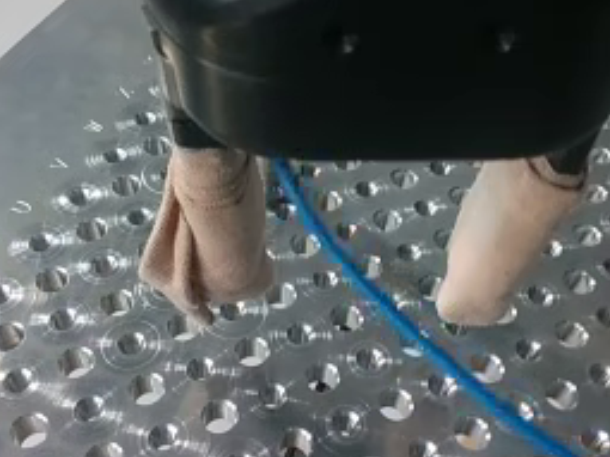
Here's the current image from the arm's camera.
Prompt: Between point <391, 202> and point <570, 415>, which is nearer the lens? Tell me briefly.
Response: Should be point <570, 415>.

Prompt: Camera distance of point <532, 424>? Tell me briefly.
Response: Point <532, 424> sits about 19 cm away.

Prompt: Is the gap between the camera and point <336, 264> smaller than 10 cm? Write 1 for yes and 0 for no.
Response: 0

Prompt: Please report the distance between the lens and point <283, 261>. Tell me briefly.
Response: Approximately 22 cm.

Prompt: How far back from the lens is point <446, 340>? Tell me briefly.
Response: 20 cm or so.

Prompt: Please verify whether the lens is less than 42 cm from point <556, 381>. Write 1 for yes and 0 for no.
Response: 1

